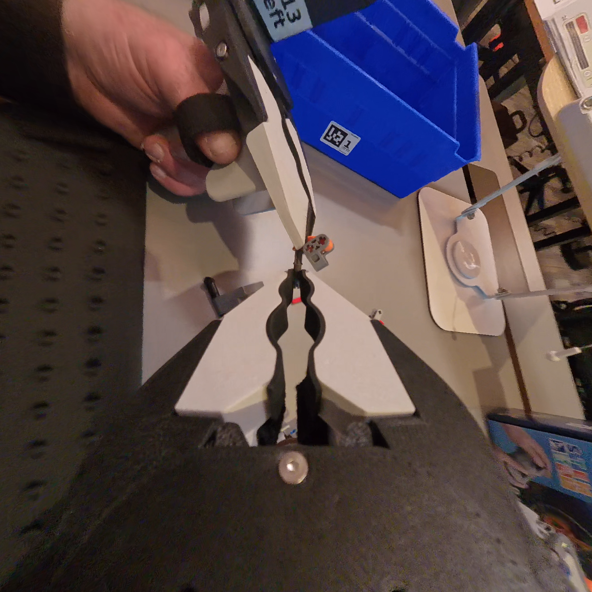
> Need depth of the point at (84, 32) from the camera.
14.8cm
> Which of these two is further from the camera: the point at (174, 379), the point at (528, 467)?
The point at (528, 467)
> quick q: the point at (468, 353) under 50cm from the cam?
Yes
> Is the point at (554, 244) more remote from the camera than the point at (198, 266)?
Yes
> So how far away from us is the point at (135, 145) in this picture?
19.9cm
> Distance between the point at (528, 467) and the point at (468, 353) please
13.8cm
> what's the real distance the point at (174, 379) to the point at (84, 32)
21.6cm
